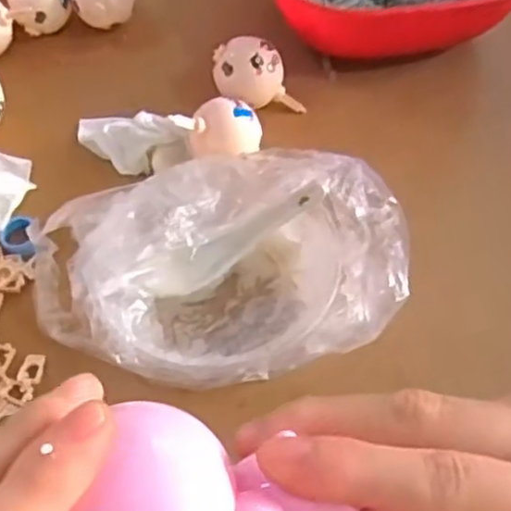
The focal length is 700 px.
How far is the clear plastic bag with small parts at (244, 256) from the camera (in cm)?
42.7
